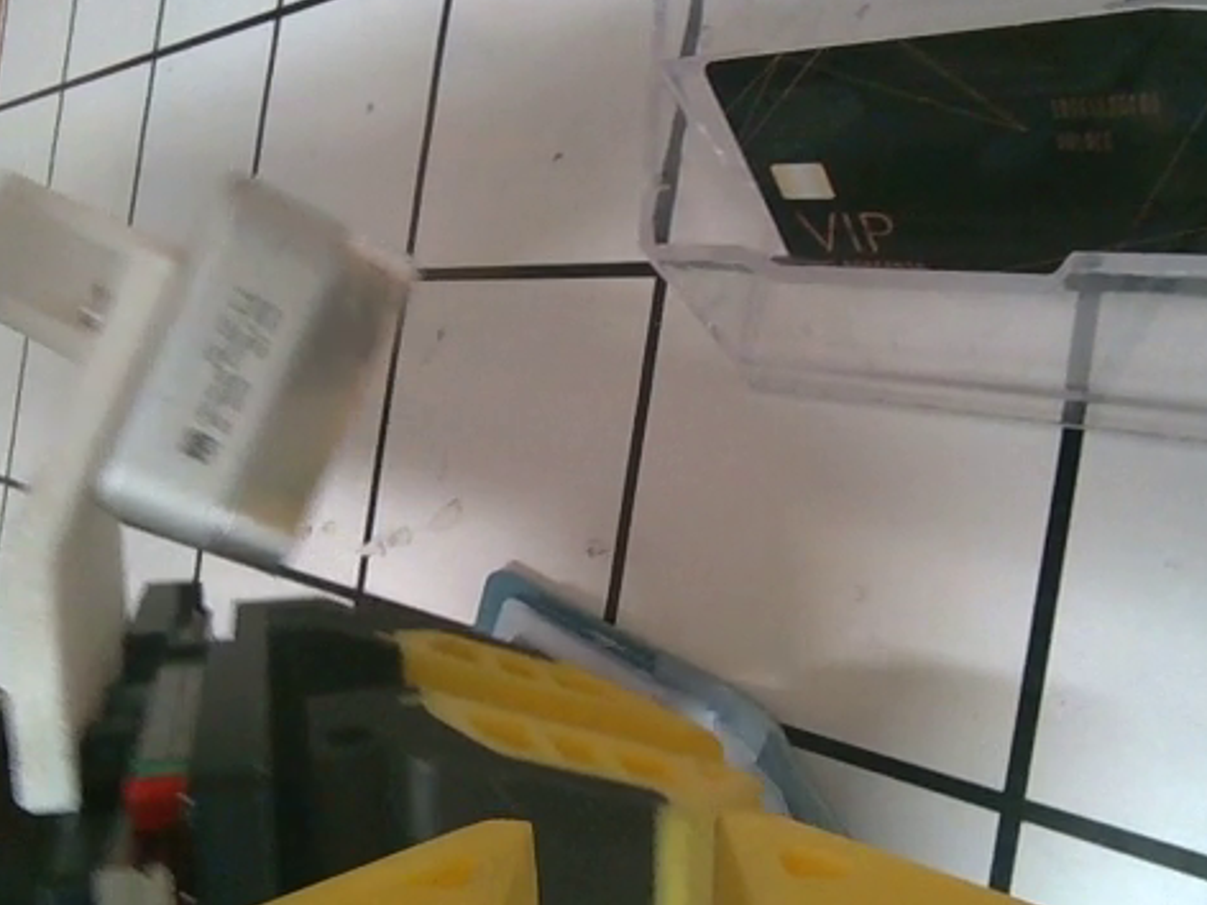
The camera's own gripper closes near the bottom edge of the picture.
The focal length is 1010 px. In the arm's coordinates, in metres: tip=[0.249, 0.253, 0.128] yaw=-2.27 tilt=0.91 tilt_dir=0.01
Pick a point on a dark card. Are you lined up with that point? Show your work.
Dark card: at (1011, 141)
Where the gripper would land if it went straight down: (1039, 771)
Gap right in the picture ≈ 0.020 m (as if seen from straight overhead; perspective puts the point's pixel left of the landing spot)
Gap up in the picture ≈ 0.096 m
Picture right, in the arm's axes = (cos(yaw), sin(yaw)) = (cos(-2.27), sin(-2.27)) = (-0.644, -0.765)
Picture up, in the arm's axes = (-sin(yaw), cos(yaw)) = (0.765, -0.644)
Move = gap right × picture right + gap up × picture up = 0.020 × (-0.644, -0.765) + 0.096 × (0.765, -0.644) = (0.061, -0.077) m
Target = tip + move = (0.249, 0.253) + (0.061, -0.077) = (0.310, 0.176) m
Length of the move = √(0.061² + (-0.077)²) = 0.098 m
Lined up (within 0.02 m)? 0.098 ≥ 0.02, so no
